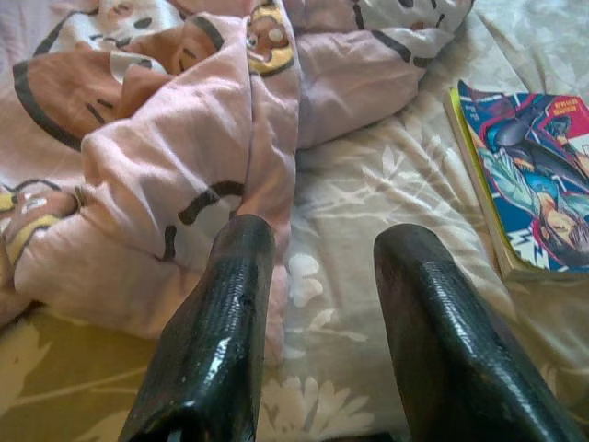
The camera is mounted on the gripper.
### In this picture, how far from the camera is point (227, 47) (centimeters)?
26.1cm.

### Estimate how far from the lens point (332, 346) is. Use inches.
I'd estimate 10.1in.

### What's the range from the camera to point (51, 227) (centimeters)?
I'd say 18.6cm.

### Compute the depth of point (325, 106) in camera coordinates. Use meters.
The depth is 0.318m.

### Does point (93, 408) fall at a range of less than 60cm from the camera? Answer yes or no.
Yes.

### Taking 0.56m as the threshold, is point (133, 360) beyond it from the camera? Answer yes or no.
No.

